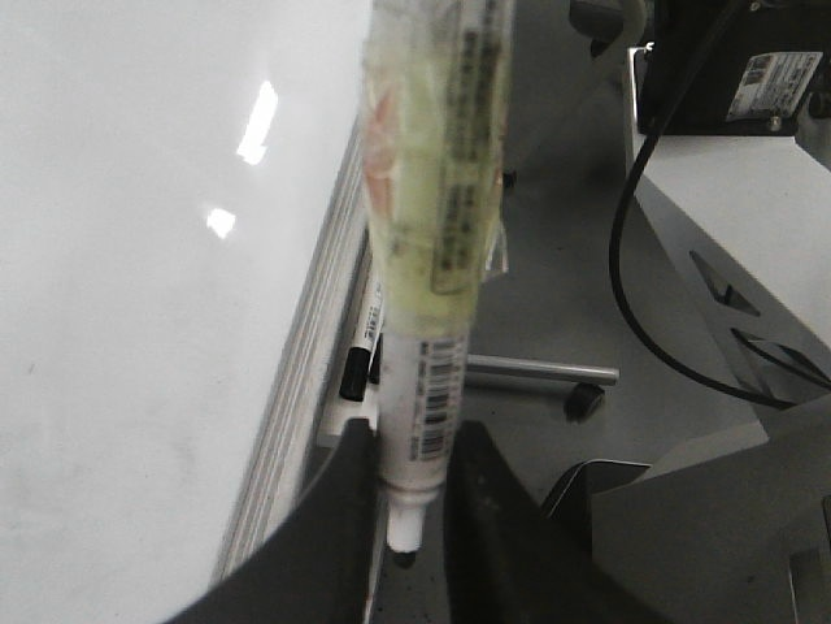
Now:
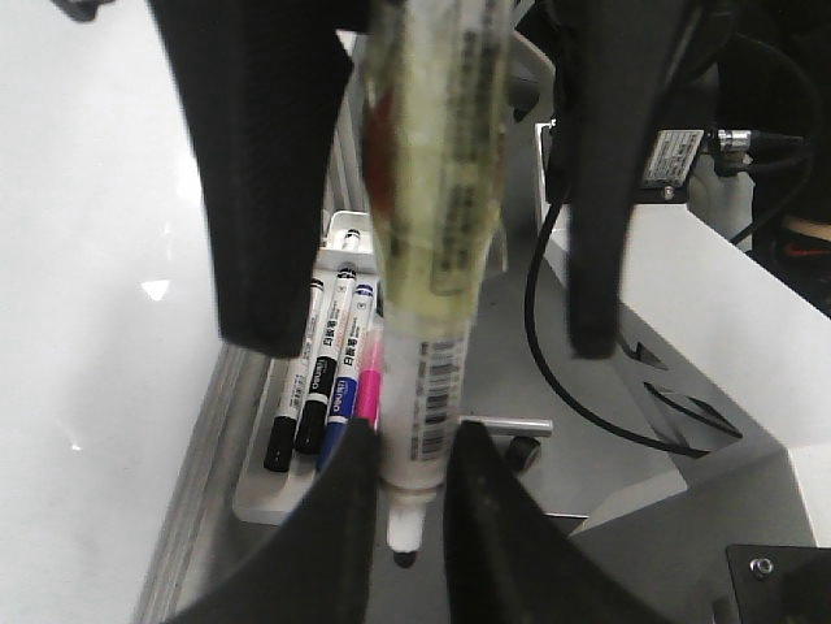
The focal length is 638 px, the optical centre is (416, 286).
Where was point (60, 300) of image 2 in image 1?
[155, 217]
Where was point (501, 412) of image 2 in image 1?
[565, 359]
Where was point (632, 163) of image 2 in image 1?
moved
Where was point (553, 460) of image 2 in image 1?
[618, 408]
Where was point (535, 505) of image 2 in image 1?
on the gripper
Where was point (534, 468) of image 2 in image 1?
[596, 416]
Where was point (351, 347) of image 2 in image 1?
hidden
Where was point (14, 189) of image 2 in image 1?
[108, 104]
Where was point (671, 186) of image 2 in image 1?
[779, 116]
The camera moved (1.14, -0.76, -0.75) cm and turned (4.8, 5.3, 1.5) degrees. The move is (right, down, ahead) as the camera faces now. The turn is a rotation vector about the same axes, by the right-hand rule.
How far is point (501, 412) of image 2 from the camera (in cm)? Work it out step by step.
In image 1: (565, 359)
Lens distortion: small
Without the rotation = (565, 359) rotated by (-4.8, -5.3, -1.5) degrees = (508, 409)
Parallax in x = 508 - 501 = 7 px, too small to triangulate
Estimated depth: about 120.9 cm
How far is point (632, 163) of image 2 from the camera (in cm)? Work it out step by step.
In image 1: it moved, so can't triangulate
Estimated depth: about 10.0 cm
